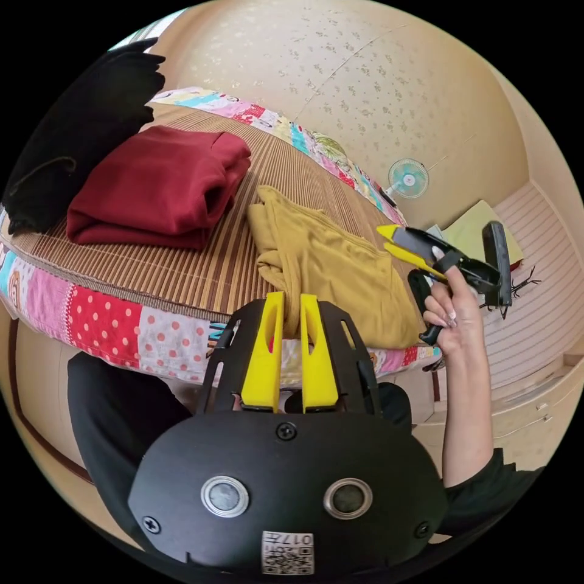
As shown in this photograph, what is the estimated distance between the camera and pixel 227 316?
19.3cm

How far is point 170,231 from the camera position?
0.155 meters

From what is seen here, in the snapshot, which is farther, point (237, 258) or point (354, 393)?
point (237, 258)

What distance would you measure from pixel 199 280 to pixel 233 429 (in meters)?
0.187

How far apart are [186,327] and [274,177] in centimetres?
42.7

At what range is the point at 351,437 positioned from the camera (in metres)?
0.043

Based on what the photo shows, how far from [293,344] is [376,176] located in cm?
184.8

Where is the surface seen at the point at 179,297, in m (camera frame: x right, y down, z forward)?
(-0.130, 0.000, 0.171)

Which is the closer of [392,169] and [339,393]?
[339,393]

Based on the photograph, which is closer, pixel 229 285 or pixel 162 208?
pixel 162 208

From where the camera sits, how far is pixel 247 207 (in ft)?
0.955

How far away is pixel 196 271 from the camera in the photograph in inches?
7.67

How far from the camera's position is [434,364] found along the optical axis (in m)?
0.670

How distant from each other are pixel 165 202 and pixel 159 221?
23 mm

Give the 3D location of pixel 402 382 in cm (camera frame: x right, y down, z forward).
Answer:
(110.0, 85.5, 141.0)

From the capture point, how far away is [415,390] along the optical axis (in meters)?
1.509

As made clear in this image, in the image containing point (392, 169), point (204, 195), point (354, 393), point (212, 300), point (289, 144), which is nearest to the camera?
point (354, 393)

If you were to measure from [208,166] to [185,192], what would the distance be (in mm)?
56

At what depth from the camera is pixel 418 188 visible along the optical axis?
1.067 m

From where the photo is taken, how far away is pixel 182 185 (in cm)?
14.7

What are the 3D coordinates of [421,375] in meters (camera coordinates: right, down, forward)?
(1.636, 0.993, 1.695)

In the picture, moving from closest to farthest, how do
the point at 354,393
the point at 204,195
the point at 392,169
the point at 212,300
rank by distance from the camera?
the point at 354,393 → the point at 204,195 → the point at 212,300 → the point at 392,169

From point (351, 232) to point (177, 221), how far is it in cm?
49.8
